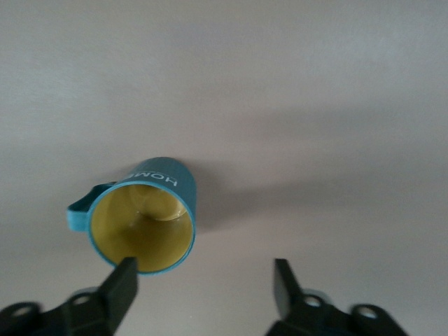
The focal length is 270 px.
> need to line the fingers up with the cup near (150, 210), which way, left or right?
Left
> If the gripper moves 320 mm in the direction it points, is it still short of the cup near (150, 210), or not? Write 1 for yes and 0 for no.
0
